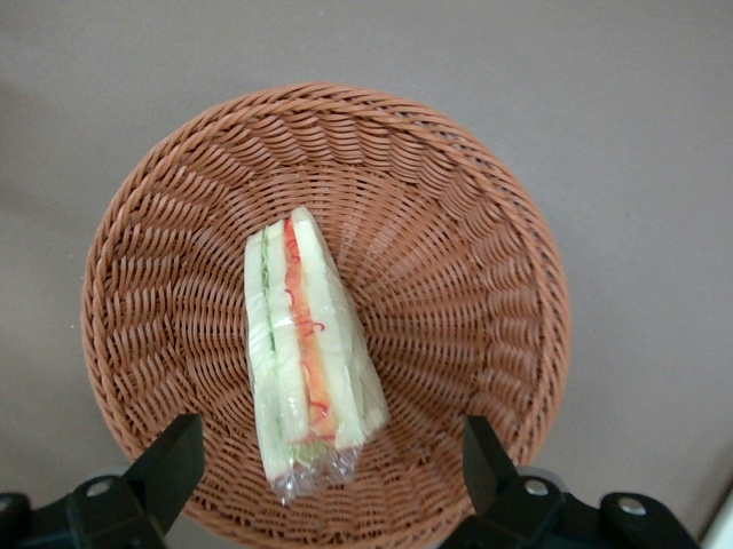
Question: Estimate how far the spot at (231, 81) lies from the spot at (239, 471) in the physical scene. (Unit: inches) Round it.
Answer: About 11 inches

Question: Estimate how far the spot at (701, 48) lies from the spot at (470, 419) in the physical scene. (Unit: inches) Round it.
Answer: About 12 inches

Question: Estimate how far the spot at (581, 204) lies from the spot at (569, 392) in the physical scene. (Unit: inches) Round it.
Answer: About 5 inches

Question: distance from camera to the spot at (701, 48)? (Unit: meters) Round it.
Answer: About 0.28 meters

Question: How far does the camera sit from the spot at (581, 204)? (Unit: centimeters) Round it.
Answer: About 30 centimeters

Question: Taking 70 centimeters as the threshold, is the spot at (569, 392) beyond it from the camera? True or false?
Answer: False

